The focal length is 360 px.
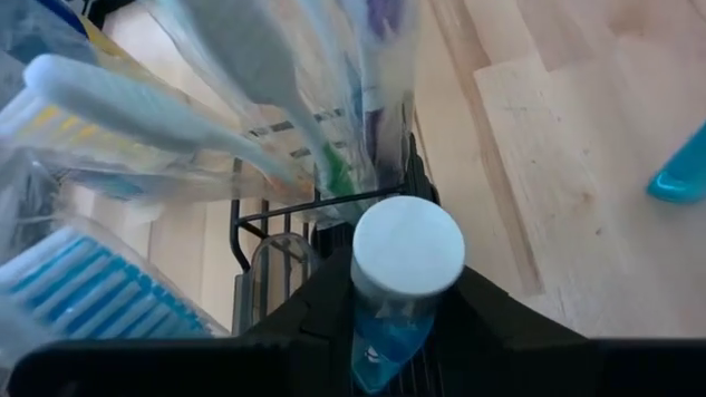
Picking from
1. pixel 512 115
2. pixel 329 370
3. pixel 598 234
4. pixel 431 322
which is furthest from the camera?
pixel 512 115

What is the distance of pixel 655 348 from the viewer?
1.38 inches

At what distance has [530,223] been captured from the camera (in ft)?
0.73

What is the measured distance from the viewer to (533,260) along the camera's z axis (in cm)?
21.3

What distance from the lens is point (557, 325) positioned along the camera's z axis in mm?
63

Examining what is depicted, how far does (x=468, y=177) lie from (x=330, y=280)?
187 mm

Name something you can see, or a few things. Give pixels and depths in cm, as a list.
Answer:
- white cap (406, 248): 7.3 cm

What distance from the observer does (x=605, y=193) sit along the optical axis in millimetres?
216

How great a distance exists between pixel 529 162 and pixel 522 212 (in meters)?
0.04

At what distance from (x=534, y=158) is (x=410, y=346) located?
0.19 m

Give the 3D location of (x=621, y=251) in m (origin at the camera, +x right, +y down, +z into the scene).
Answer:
(0.152, 0.030, 0.201)

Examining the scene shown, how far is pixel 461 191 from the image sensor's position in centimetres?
24.3

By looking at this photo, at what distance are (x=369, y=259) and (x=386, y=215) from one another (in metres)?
0.01

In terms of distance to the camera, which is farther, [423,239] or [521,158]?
[521,158]

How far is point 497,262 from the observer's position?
0.22 m

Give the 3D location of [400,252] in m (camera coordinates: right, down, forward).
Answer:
(0.010, 0.011, 0.073)

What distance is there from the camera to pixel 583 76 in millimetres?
250

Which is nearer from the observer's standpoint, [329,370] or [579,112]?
[329,370]
